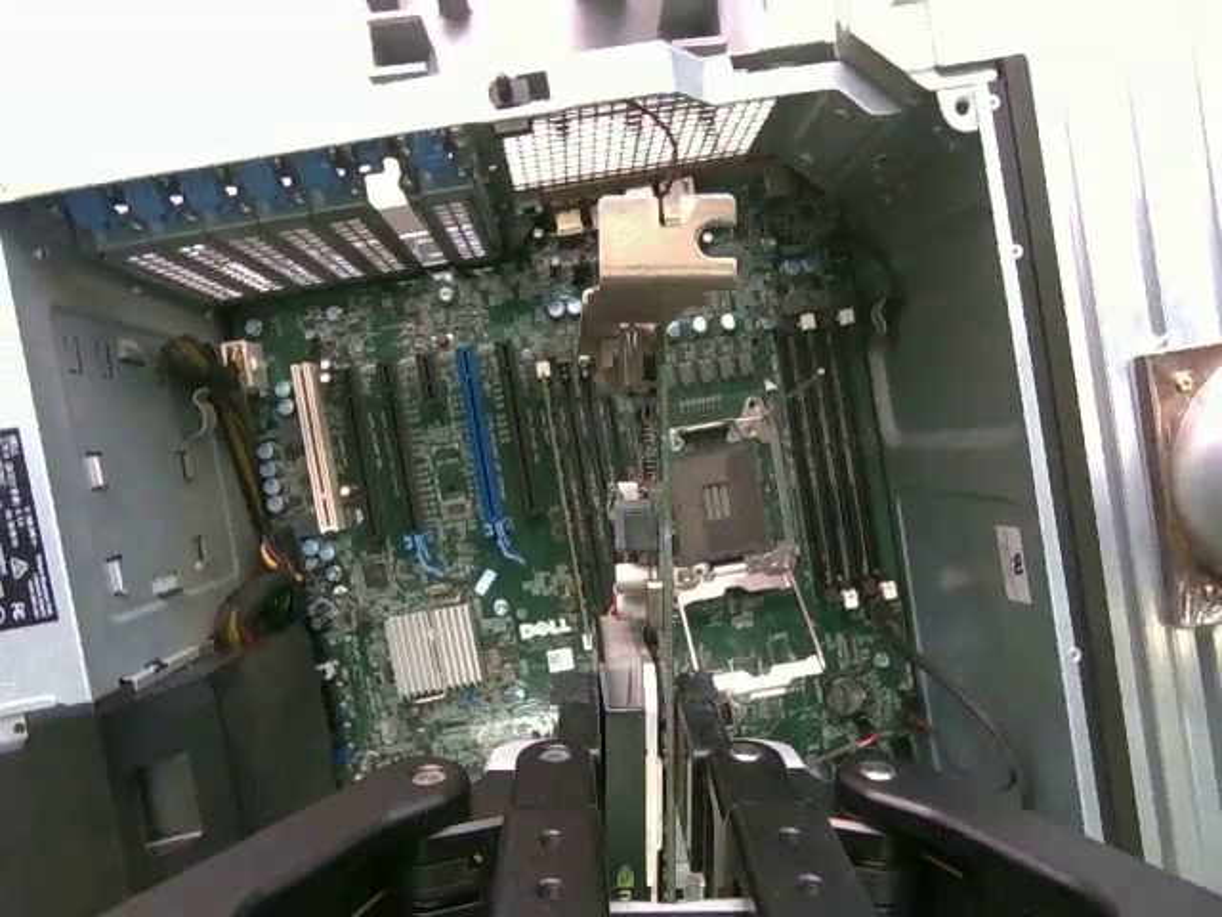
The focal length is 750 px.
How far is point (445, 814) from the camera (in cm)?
9.4
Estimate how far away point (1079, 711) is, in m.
0.254
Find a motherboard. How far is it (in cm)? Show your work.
Pixel: (447, 459)
Edges: (296, 545), (878, 459)
Apparent size = √((878 − 296)² + (545 − 459)²) = 588 px
True size ≈ 30.4 cm
Distance = focal length × true size / apparent size = 750 × 30.4 / 588 = 38.8 cm
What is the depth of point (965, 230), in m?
0.272
